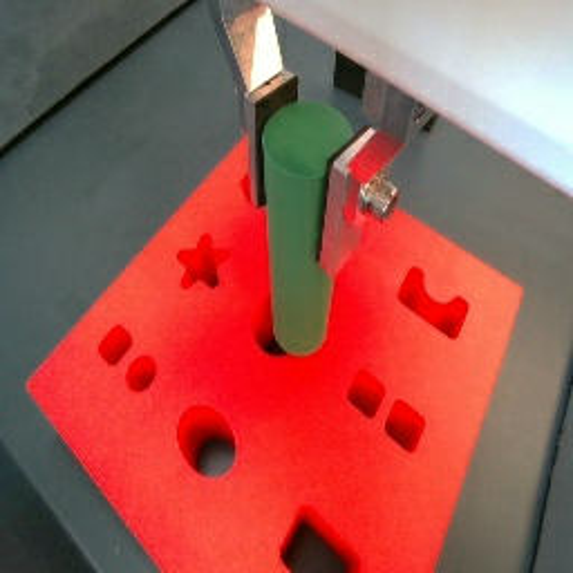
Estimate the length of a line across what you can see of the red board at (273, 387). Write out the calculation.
Actual size ≈ 23.6 cm
Edges: (92, 309), (466, 470)
Apparent size = √((466 - 92)² + (470 - 309)²) = 407 px
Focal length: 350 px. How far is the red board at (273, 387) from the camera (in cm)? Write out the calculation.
Distance = focal length · actual size / apparent size = 350 · 23.6 / 407 = 20.3 cm
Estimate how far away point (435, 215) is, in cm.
32.3
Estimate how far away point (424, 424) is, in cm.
19.5
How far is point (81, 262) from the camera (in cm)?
31.1
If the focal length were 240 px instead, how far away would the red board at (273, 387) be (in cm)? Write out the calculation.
Distance = focal length · actual size / apparent size = 240 · 23.6 / 407 = 13.9 cm
